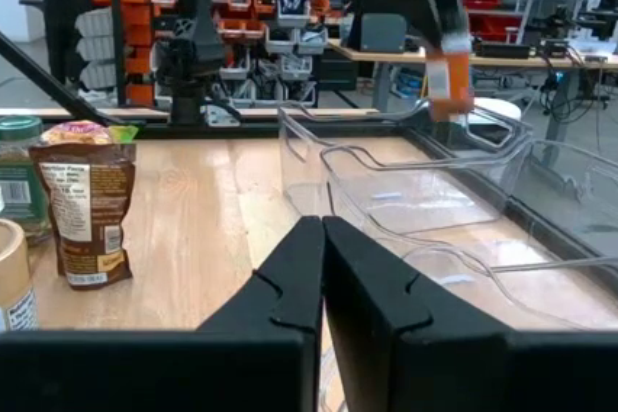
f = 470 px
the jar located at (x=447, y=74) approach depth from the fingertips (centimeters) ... 37.7
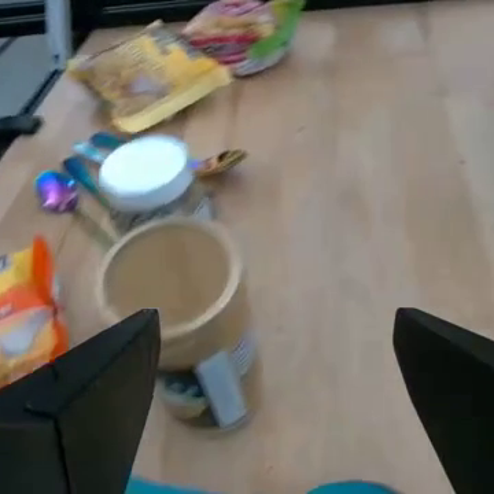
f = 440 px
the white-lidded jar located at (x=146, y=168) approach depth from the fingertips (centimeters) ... 12.5
